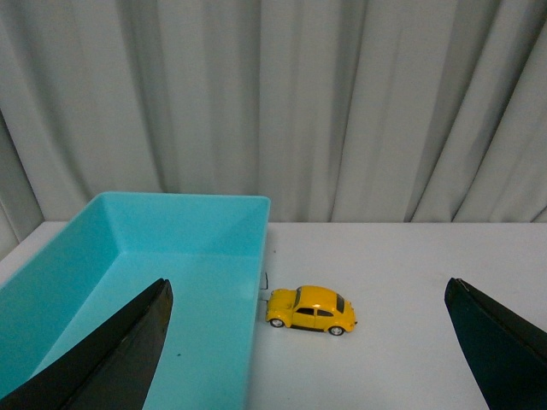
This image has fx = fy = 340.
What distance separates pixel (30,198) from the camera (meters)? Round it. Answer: Depth: 0.57 m.
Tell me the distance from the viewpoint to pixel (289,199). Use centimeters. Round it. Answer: It's about 58 cm away.
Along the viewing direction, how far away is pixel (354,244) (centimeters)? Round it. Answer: About 55 cm from the camera.
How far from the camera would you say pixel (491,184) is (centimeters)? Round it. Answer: Around 56 cm.
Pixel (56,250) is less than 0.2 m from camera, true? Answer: Nope
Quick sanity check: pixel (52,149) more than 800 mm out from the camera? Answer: Nope
